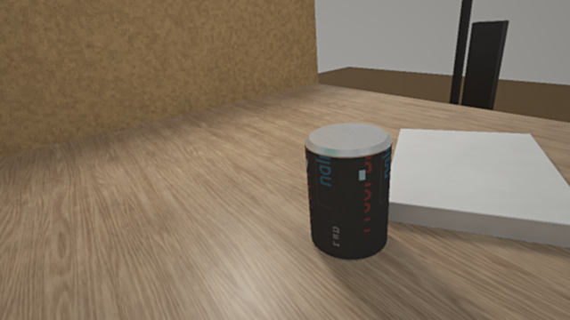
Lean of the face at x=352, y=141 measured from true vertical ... 90°
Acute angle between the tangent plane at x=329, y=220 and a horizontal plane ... 90°
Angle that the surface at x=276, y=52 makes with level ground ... 90°
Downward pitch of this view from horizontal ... 24°
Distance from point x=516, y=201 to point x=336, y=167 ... 0.197 metres
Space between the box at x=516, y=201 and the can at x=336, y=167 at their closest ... 0.011 metres
